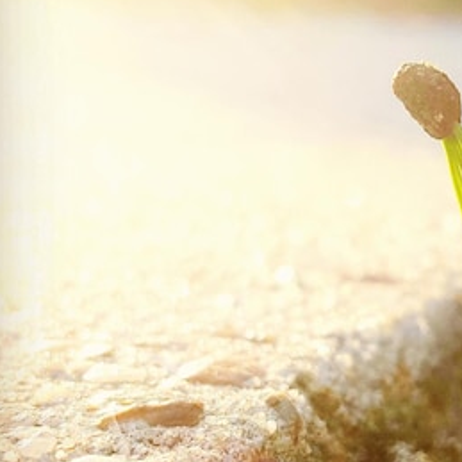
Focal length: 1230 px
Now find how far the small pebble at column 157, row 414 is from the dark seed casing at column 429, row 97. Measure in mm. 43
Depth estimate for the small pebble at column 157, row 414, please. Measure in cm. 11.9
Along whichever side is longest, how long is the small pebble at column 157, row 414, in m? 0.010
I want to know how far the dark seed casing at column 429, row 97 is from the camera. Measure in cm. 10.0
